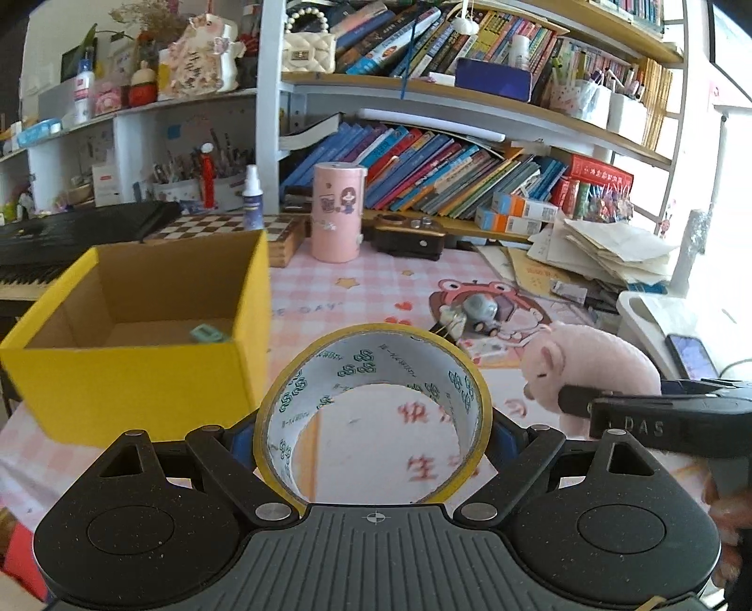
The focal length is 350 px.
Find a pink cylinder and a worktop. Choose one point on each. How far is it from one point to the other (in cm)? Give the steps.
Pink cylinder: pixel (339, 219), depth: about 53.7 cm
Worktop: pixel (357, 292), depth: about 50.3 cm
Difference in the image plane: about 12.4 cm
Depth difference = 53.7 - 50.3 = 3.4 cm
Total distance = sqrt(difference in the image plane^2 + depth difference^2) = sqrt(12.4^2 + 3.4^2) = 12.9 cm
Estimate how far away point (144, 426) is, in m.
0.227
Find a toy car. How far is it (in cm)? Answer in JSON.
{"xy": [480, 310], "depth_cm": 41.4}
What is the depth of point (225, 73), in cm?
47.3
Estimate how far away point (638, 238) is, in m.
0.585
